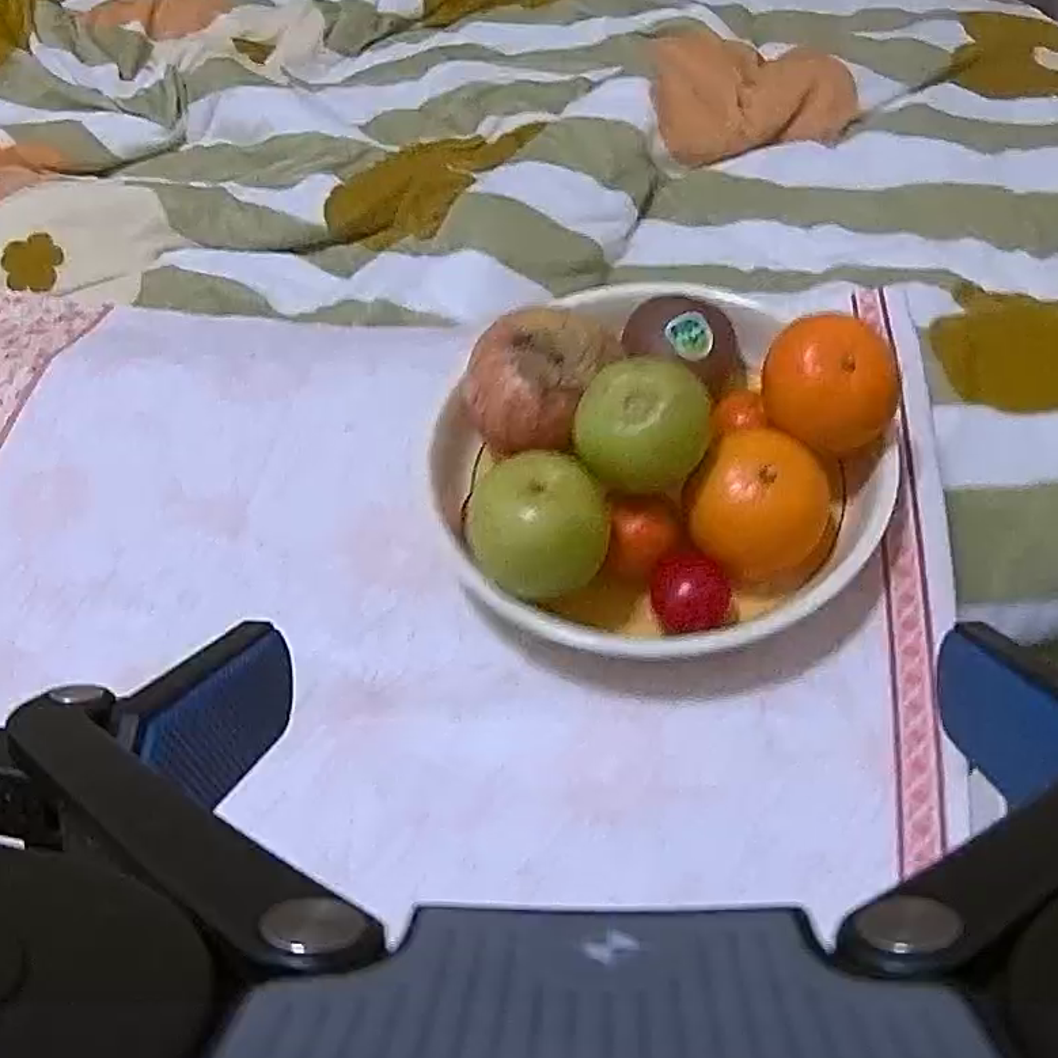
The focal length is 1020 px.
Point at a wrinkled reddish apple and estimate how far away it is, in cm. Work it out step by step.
Location: (530, 370)
Opposite edges: (493, 448), (570, 311)
Size in pixels = √((570 - 493)² + (448 - 311)²) = 157 px
True size ≈ 6.7 cm
Depth = focal length · true size / size in pixels = 1020 · 6.7 / 157 = 43.5 cm
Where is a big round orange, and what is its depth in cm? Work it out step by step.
Location: (825, 375)
Opposite edges: (770, 347), (893, 416)
Size in pixels = √((893 - 770)² + (416 - 347)²) = 141 px
True size ≈ 5.7 cm
Depth = focal length · true size / size in pixels = 1020 · 5.7 / 141 = 41.2 cm
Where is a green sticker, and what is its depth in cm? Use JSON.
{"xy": [697, 333], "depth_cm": 44.9}
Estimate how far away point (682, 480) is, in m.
0.380
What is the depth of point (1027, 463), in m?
0.584
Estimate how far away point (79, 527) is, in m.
0.440
